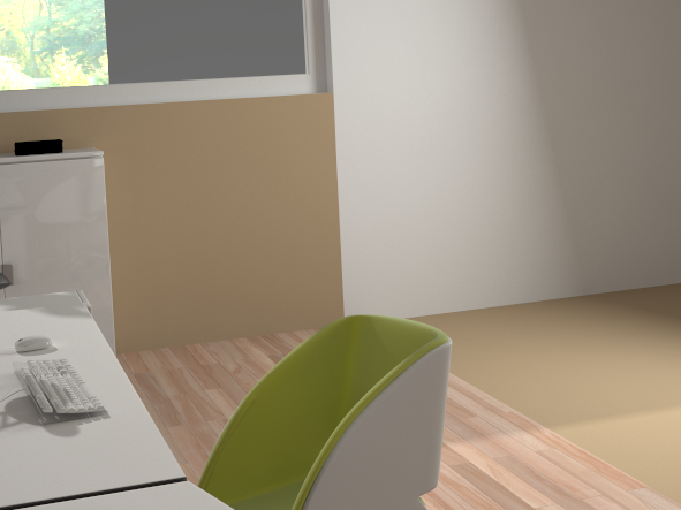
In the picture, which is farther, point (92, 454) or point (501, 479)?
point (501, 479)

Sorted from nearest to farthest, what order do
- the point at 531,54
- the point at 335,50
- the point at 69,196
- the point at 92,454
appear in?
the point at 92,454 → the point at 69,196 → the point at 335,50 → the point at 531,54

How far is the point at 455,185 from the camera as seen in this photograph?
19.4 feet

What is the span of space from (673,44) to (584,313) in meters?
1.80

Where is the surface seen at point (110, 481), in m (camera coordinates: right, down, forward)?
(-0.42, 0.41, 1.88)

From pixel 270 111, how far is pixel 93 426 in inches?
136

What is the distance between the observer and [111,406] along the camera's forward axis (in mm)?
2292

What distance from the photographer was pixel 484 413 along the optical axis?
169 inches

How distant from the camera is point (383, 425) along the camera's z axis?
2.22m

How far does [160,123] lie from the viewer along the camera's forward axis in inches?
206

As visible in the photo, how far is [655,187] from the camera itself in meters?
6.39

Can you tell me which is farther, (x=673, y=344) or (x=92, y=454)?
(x=673, y=344)

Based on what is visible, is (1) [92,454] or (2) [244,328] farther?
(2) [244,328]

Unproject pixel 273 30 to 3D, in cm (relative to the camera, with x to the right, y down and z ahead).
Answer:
(-36, -124, 549)

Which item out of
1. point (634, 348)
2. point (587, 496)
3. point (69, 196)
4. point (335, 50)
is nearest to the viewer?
point (587, 496)

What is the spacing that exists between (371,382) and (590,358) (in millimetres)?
2728

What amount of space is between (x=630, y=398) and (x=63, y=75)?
3.12 meters

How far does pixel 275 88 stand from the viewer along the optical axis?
18.1 ft

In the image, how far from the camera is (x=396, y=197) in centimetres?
579

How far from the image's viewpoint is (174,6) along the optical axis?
5276 mm

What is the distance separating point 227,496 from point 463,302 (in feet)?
12.4

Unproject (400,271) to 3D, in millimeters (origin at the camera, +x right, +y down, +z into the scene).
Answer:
(336, 85, 5861)

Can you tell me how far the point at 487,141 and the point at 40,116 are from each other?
255cm
